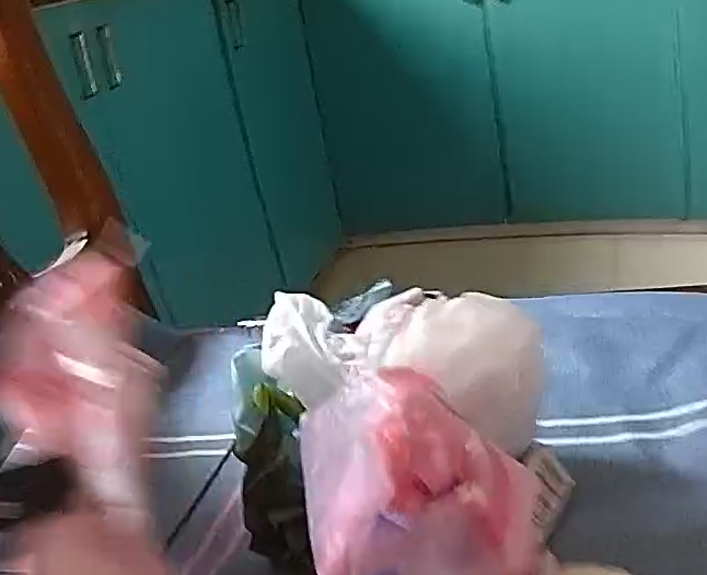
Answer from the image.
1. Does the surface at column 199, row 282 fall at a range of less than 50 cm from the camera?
No.
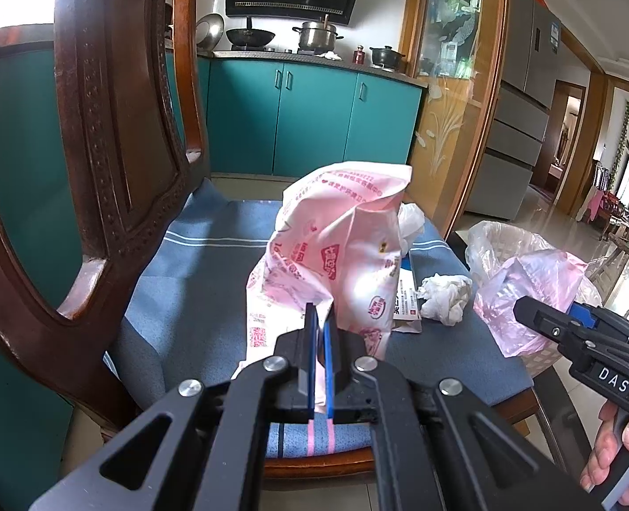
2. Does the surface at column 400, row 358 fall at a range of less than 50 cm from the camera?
Yes.
